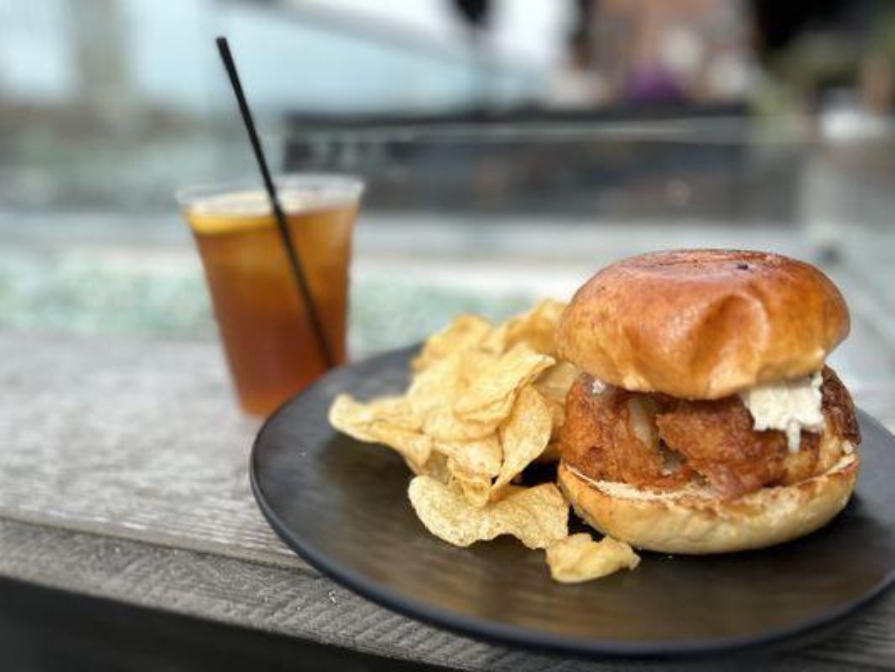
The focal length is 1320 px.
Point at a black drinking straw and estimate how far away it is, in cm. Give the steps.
Position in the image: (272, 199)
Opposite edges: (219, 37), (329, 363)
Span in the image = sqrt((329 - 219)^2 + (363 - 37)^2) = 344 px
Physical span: about 17.2 cm
Depth = focal length * physical span / span in the image = 1320 * 17.2 / 344 = 66.0 cm
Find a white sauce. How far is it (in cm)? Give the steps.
Position in the image: (786, 407)
Opposite edges: (746, 407), (820, 407)
Span in the image = 820 - 746 = 74 px
Physical span: about 2.8 cm
Depth = focal length * physical span / span in the image = 1320 * 2.8 / 74 = 49.9 cm
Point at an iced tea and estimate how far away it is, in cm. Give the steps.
Position in the image: (271, 281)
Opposite edges: (269, 412), (281, 180)
Span in the image = sqrt((281 - 269)^2 + (412 - 180)^2) = 232 px
Physical span: about 12.3 cm
Depth = focal length * physical span / span in the image = 1320 * 12.3 / 232 = 70.0 cm
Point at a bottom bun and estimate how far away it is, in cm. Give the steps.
Position in the image: (711, 511)
Opposite edges: (580, 514), (845, 504)
Span in the image = sqrt((845 - 580)^2 + (514 - 504)^2) = 265 px
Physical span: about 9.8 cm
Depth = focal length * physical span / span in the image = 1320 * 9.8 / 265 = 48.8 cm
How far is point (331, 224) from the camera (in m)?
0.70
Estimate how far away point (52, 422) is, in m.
0.73
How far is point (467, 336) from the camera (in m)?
0.65
